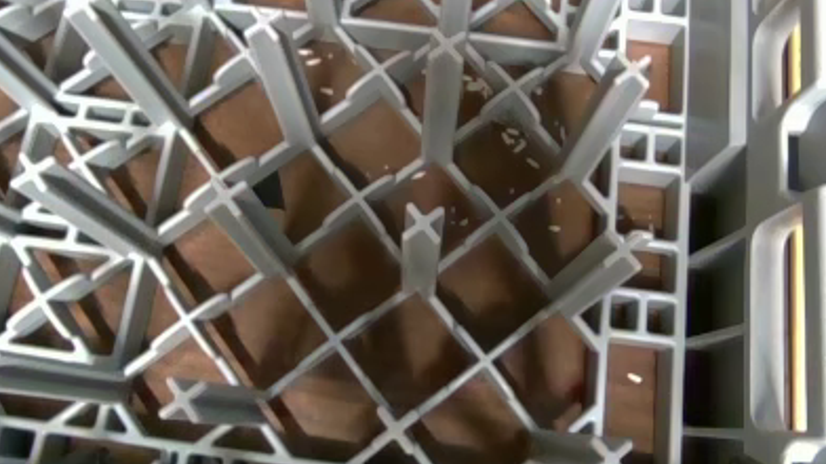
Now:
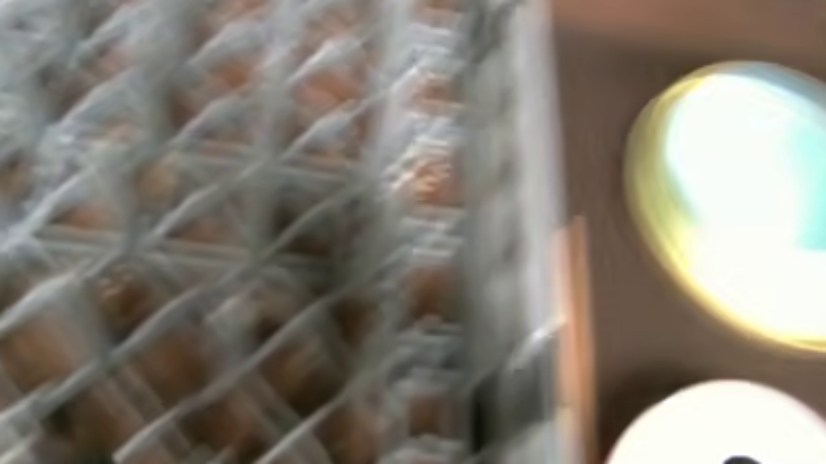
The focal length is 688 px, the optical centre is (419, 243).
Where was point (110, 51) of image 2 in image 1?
out of view
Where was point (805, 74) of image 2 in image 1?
out of view
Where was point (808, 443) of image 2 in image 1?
out of view
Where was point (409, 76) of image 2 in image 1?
out of view
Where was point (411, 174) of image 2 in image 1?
out of view
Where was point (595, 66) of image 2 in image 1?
out of view
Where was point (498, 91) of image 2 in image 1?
out of view
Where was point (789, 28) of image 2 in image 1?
out of view
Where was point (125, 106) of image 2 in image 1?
out of view
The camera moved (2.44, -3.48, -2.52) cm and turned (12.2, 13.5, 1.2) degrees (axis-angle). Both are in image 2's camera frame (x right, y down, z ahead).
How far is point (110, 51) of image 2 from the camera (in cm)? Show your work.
Match in image 1: out of view, so can't triangulate
Estimated depth ≈ 35.1 cm
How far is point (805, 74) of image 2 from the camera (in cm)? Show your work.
Match in image 1: out of view, so can't triangulate
Estimated depth ≈ 49.2 cm
